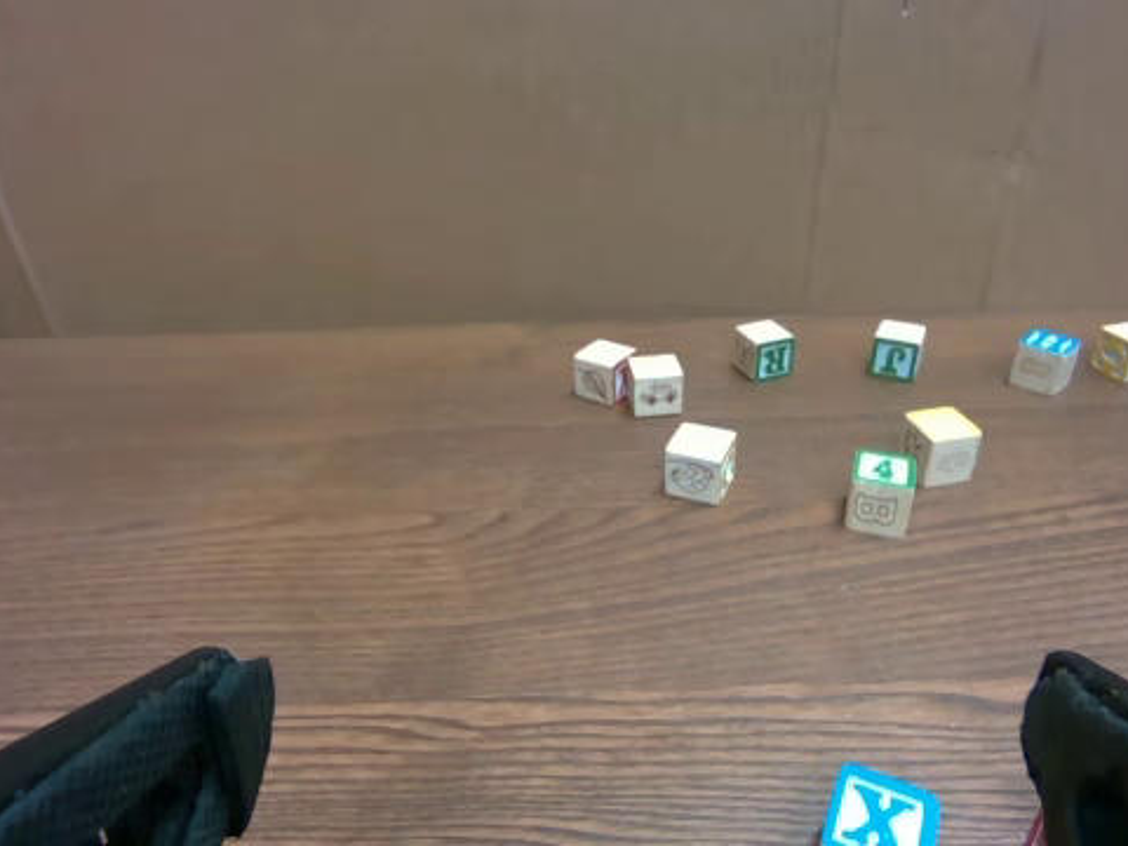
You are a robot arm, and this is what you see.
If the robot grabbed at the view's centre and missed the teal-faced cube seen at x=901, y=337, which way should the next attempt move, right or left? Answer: right
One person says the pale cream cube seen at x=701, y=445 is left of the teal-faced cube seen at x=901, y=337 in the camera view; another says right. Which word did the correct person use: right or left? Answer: left
